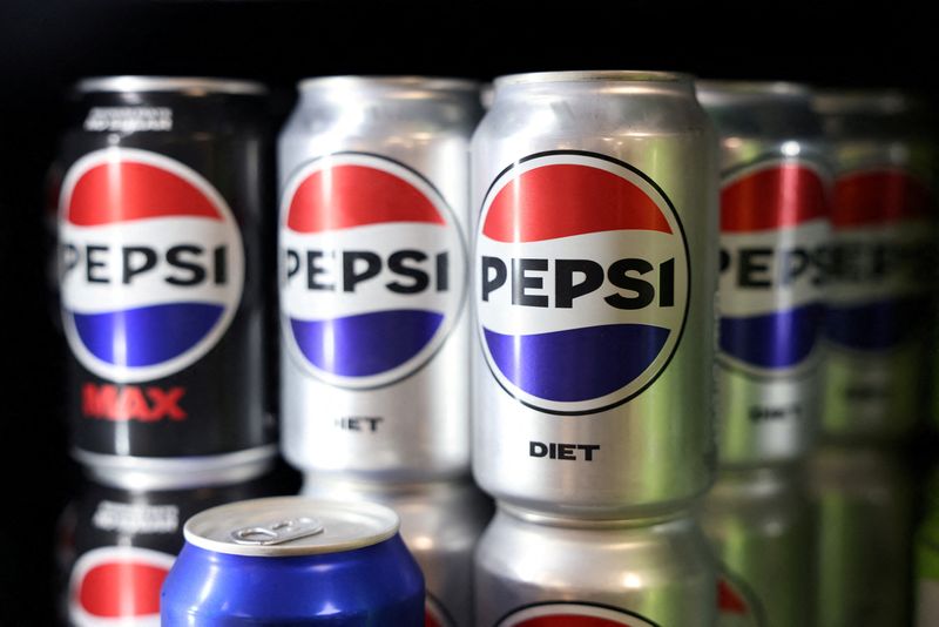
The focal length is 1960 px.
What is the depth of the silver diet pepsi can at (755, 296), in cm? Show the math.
Opposite edges: (760, 82), (784, 463)
Actual size ≈ 10.7 cm
Size in pixels = √((784 - 760)² + (463 - 82)²) = 382 px
Distance from the camera = focal length · actual size / size in pixels = 1960 · 10.7 / 382 = 54.9 cm
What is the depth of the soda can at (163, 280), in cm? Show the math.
Opposite edges: (163, 78), (168, 486)
Actual size ≈ 11.5 cm
Size in pixels = √((168 - 163)² + (486 - 78)²) = 408 px
Distance from the camera = focal length · actual size / size in pixels = 1960 · 11.5 / 408 = 55.2 cm
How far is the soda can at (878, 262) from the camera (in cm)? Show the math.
Opposite edges: (876, 91), (883, 436)
Actual size ≈ 10.6 cm
Size in pixels = √((883 - 876)² + (436 - 91)²) = 345 px
Distance from the camera = focal length · actual size / size in pixels = 1960 · 10.6 / 345 = 60.2 cm
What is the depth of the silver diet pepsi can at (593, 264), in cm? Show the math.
Opposite edges: (593, 71), (593, 514)
Actual size ≈ 11.2 cm
Size in pixels = 514 - 71 = 443 px
Distance from the camera = focal length · actual size / size in pixels = 1960 · 11.2 / 443 = 49.6 cm
